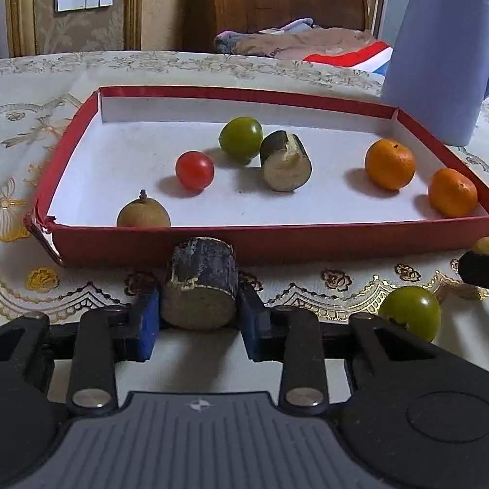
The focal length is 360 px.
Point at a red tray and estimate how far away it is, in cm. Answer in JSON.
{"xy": [122, 144], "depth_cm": 29.5}
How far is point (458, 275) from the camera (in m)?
0.20
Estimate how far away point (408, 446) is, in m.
0.04
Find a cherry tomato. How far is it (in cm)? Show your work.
Location: (195, 171)
Edge pixels: (181, 155), (208, 185)
Apparent size = sqrt((208 - 181)**2 + (185 - 155)**2) = 40 px
Actual size ~ 2.7 cm
Distance from the camera = focal length * actual size / apparent size = 360 * 2.7 / 40 = 24.3 cm
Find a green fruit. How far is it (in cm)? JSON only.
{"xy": [411, 306], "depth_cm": 14.2}
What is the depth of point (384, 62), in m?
1.52
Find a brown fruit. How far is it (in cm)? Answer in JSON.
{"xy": [141, 212], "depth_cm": 18.7}
